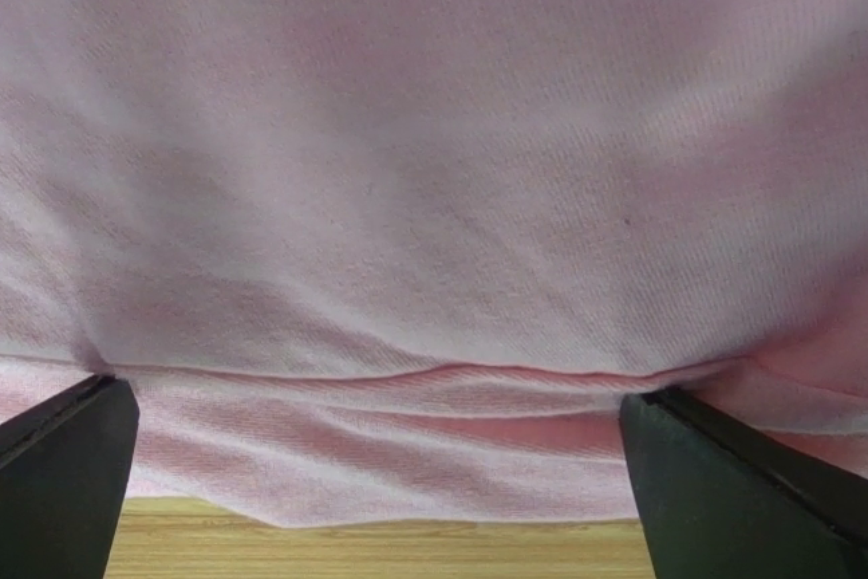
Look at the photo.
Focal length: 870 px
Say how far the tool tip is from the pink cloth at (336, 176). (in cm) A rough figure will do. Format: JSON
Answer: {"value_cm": 5}
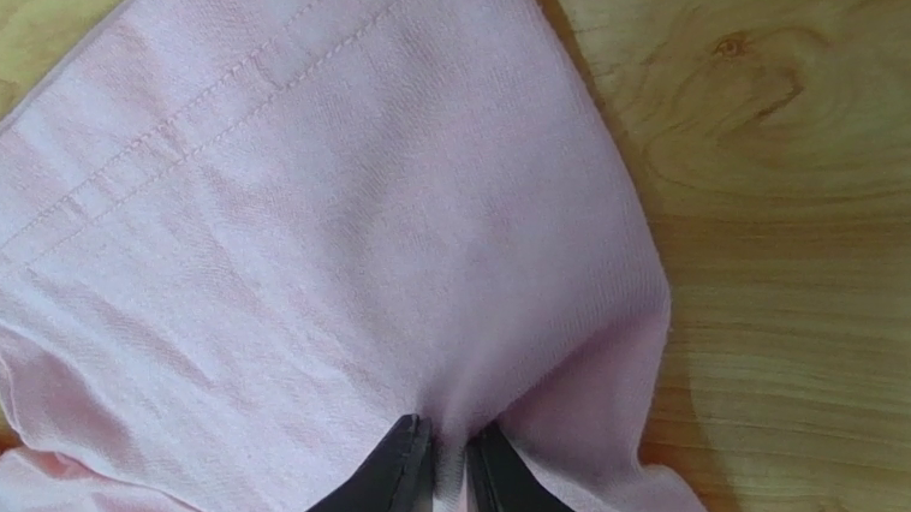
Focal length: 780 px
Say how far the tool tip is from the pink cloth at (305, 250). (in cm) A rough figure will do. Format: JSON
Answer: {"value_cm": 4}
